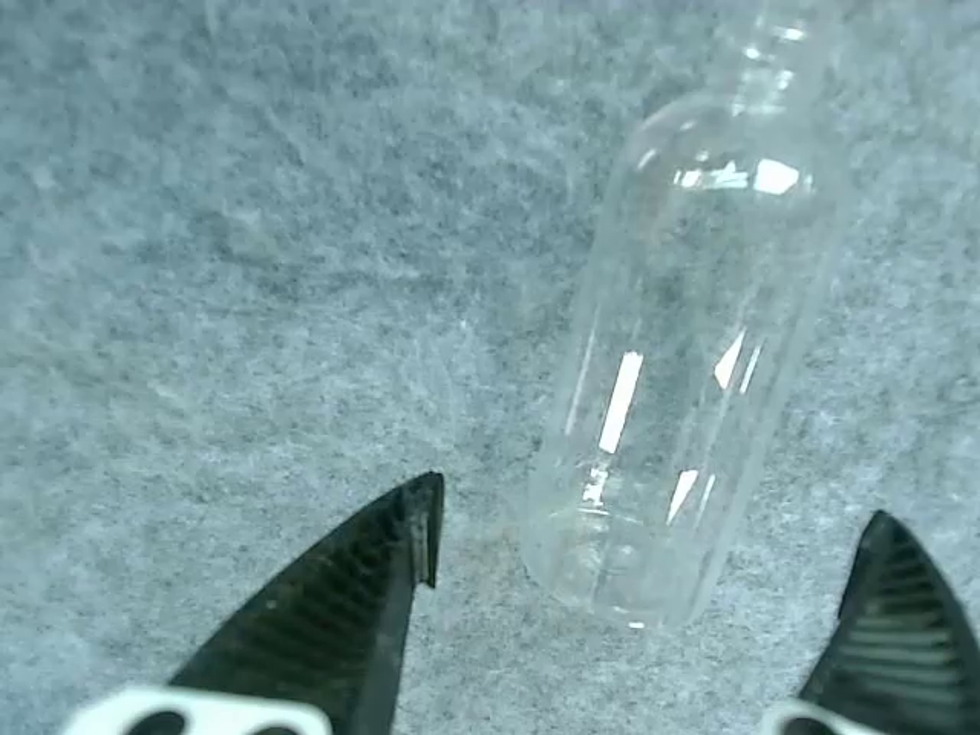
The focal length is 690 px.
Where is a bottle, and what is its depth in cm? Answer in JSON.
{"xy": [712, 256], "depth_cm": 14.4}
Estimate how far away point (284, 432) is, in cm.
15.5
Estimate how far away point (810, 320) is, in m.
0.150
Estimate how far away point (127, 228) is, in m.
0.139
